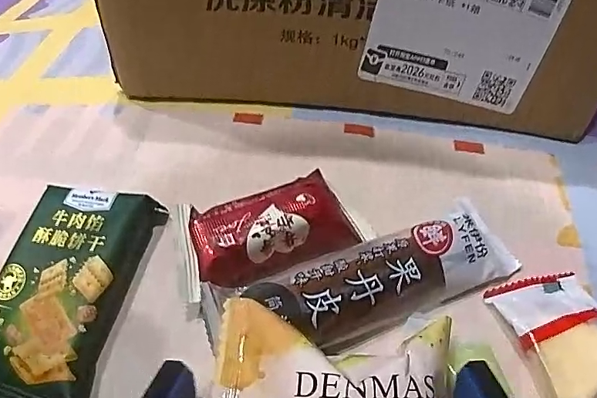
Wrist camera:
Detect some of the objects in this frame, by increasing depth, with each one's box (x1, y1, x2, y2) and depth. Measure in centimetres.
1. fruit leather snack bar: [240, 200, 519, 352], 13.5 cm
2. red snack packet: [188, 170, 363, 288], 14.4 cm

